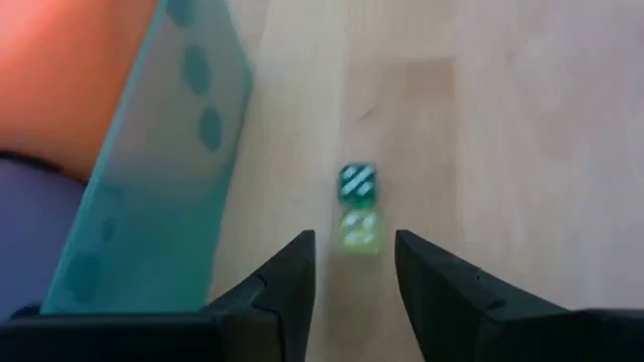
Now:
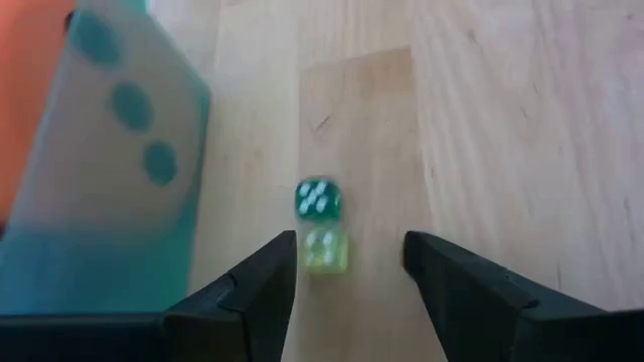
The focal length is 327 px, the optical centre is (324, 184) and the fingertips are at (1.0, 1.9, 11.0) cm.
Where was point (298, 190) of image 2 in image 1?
[342, 172]
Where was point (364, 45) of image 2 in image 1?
[412, 49]
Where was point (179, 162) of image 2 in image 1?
[224, 131]
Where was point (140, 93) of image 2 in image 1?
[205, 62]
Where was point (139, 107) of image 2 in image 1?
[202, 72]
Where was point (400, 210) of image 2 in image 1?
[434, 205]
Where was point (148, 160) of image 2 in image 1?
[204, 125]
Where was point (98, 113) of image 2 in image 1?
[173, 71]
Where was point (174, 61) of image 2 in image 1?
[231, 33]
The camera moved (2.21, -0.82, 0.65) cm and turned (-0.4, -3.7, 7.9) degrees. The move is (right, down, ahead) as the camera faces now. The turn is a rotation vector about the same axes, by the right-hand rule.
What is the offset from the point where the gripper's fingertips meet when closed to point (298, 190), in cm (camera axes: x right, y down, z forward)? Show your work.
Match in image 1: (342, 172)
Lens distortion: small
Without the rotation = (342, 172) rotated by (0.4, 3.7, -7.9) degrees = (361, 166)
Shift in x = 361 - 298 = 63 px
Pixels from centre = 361 - 324 = 37 px
Depth = (focal length * move right - pixels from centre * move ahead) / shift = (327 * 2.21 - 37 * 0.65) / 63 = (722.67 - 24.05) / 63 = 698.62 / 63 = 11.1 cm
Right of the camera = (x - centre x) * depth / focal length = (298 - 324) * 11.1 / 327 = -0.9 cm
Down from the camera = (y - centre y) * depth / focal length = (190 - 184) * 11.1 / 327 = 0.2 cm
From the fingertips = (right, down, depth) - fingertips = (-0.9, 0.2, 11.1) - (1.0, 1.9, 11.0) = (-1.9, -1.7, 0.1) cm
Between the fingers? maybe
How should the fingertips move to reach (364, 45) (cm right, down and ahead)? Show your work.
Match in image 1: (412, 49)
Lens distortion: small
Without the rotation = (412, 49) rotated by (0.4, 3.7, -7.9) degrees = (415, 31)
Shift in x = 415 - 364 = 51 px
Pixels from centre = 415 - 324 = 91 px
Depth = (focal length * move right - pixels from centre * move ahead) / shift = (327 * 2.21 - 91 * 0.65) / 51 = (722.67 - 59.15) / 51 = 663.52 / 51 = 13.0 cm
Right of the camera = (x - centre x) * depth / focal length = (364 - 324) * 13.0 / 327 = 1.6 cm
Down from the camera = (y - centre y) * depth / focal length = (45 - 184) * 13.0 / 327 = -5.5 cm
From the fingertips = (right, down, depth) - fingertips = (1.6, -5.5, 13.0) - (1.0, 1.9, 11.0) = (0.6, -7.4, 2.0) cm
Between the fingers? no
